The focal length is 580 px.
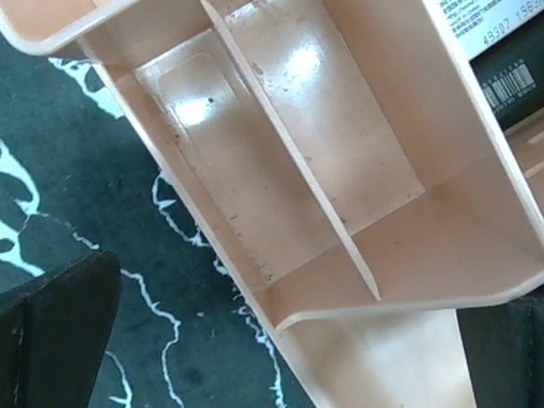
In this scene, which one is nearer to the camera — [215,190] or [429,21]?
[429,21]

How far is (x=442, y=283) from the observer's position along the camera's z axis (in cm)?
11.4

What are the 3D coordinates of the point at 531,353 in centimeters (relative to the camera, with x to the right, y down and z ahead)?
(4.6, 2.6, 9.8)

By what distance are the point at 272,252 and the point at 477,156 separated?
0.08 meters

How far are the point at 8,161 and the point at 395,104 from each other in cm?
11.9

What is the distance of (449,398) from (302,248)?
6.8 cm

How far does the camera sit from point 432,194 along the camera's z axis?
0.17 m

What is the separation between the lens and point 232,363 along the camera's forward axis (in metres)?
0.20

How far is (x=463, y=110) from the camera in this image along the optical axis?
0.10 m

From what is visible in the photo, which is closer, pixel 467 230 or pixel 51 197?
pixel 467 230

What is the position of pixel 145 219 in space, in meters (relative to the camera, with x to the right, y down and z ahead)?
(-0.040, 0.005, 0.189)

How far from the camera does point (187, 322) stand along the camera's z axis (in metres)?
0.20

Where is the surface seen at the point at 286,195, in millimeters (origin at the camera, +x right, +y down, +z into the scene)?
(5, -2, 171)

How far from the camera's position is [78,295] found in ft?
0.41

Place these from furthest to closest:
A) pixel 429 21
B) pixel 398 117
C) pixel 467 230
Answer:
1. pixel 398 117
2. pixel 467 230
3. pixel 429 21

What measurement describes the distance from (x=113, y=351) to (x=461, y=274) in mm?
129

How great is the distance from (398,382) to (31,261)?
4.81 inches

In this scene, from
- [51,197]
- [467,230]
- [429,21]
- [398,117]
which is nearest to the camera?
[429,21]

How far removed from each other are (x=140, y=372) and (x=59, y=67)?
4.05 inches

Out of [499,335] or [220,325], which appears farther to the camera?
[220,325]

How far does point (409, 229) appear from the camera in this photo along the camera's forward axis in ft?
0.49

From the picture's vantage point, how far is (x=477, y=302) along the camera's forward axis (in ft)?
0.34

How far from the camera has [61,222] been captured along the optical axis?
0.19 m
